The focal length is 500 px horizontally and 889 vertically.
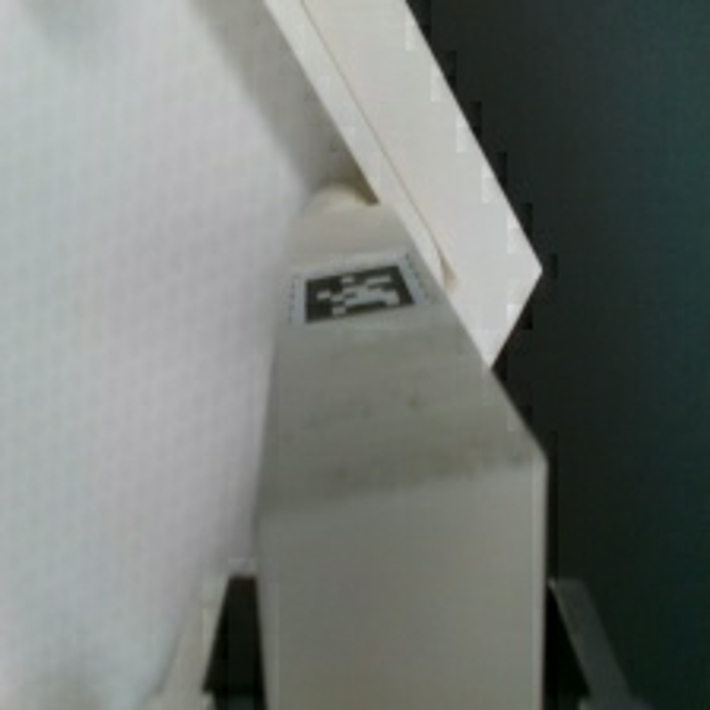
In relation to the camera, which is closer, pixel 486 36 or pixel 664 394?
pixel 486 36

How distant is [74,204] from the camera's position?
16.3cm

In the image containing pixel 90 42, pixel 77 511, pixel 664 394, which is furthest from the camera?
pixel 664 394

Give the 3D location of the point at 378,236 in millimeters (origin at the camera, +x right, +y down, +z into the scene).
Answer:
(4, -14, 112)

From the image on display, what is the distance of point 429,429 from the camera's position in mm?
76

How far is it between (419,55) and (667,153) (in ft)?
0.36

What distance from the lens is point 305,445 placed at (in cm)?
7.4

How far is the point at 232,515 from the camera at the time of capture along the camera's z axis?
187mm

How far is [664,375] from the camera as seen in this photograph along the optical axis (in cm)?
20.8

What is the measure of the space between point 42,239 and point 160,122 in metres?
0.04

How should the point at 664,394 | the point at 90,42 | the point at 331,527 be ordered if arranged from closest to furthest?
1. the point at 331,527
2. the point at 90,42
3. the point at 664,394

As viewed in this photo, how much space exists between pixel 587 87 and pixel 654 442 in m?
0.09

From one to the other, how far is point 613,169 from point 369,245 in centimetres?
12.8

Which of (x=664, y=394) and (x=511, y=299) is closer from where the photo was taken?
(x=511, y=299)

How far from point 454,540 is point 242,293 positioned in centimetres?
12.1

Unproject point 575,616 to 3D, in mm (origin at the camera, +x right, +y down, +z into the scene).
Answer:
(34, 24, 80)

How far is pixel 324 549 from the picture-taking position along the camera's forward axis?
6.8 cm

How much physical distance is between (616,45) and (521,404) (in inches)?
3.22

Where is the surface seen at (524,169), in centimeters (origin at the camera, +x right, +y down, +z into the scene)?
(6.1, -3.7, 18.5)

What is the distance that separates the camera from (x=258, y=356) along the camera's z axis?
0.18 m

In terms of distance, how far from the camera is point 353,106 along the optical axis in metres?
0.15

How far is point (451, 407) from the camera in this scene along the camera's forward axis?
3.09 inches

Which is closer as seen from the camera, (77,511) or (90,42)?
(90,42)
